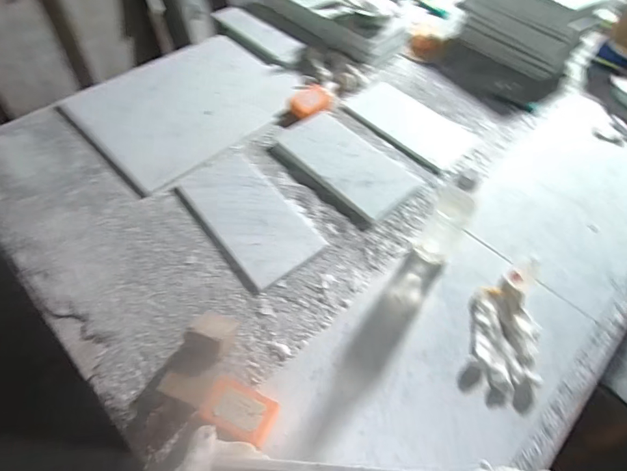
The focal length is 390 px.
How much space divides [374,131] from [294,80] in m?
0.27

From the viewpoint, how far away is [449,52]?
44.87 inches

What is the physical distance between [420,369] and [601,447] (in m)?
1.02

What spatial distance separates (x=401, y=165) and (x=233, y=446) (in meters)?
0.63

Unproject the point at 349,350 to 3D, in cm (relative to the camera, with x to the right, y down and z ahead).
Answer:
(5.5, 17.5, 59.2)

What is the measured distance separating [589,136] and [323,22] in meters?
0.74

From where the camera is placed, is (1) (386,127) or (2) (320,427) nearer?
(2) (320,427)

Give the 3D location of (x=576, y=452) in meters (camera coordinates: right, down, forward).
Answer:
(0.799, 0.658, 1.175)

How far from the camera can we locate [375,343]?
59.7 cm

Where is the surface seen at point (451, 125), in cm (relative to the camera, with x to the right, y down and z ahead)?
(33.4, -26.6, 93.5)

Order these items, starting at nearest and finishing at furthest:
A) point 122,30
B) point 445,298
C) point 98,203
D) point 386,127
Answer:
point 445,298 → point 98,203 → point 386,127 → point 122,30

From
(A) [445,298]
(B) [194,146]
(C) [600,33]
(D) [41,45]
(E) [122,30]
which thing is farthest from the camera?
(E) [122,30]

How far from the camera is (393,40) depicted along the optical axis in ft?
3.43

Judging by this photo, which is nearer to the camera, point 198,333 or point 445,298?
point 198,333

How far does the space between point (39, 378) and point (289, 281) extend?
1382 mm

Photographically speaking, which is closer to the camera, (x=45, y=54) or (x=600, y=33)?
(x=600, y=33)

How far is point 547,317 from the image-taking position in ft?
2.11

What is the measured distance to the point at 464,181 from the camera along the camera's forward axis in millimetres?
546

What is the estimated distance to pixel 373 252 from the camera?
71.1cm

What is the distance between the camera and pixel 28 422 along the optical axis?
1.47 m

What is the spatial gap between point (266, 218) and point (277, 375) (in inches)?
11.77

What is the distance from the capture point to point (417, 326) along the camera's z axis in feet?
2.02

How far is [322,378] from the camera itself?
0.57 meters
